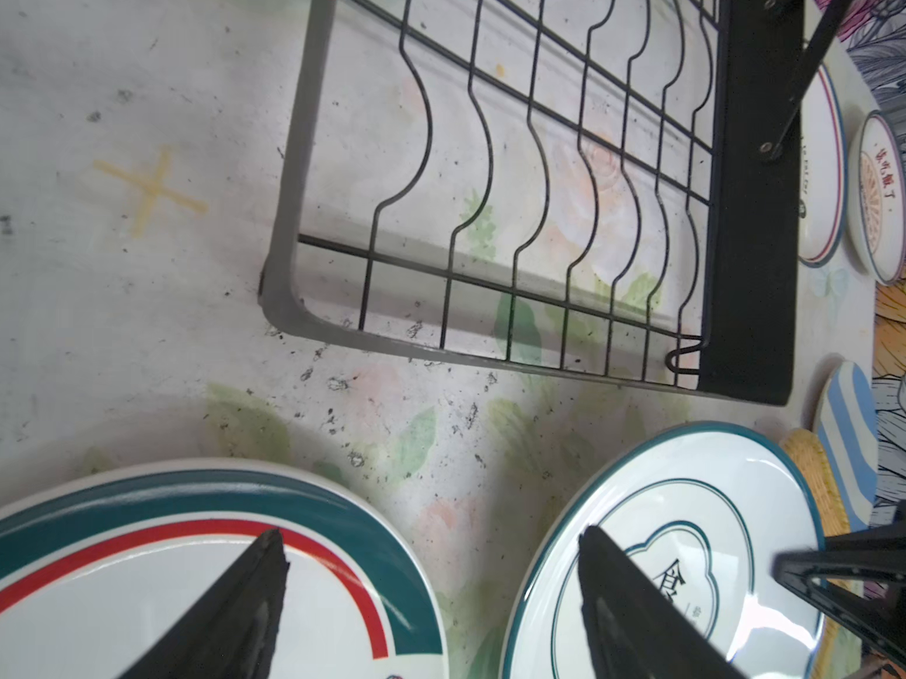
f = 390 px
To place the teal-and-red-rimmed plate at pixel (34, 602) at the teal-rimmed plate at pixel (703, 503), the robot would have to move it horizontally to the right in the image.
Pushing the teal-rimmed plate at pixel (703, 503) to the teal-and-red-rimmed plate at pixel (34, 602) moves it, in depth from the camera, closer
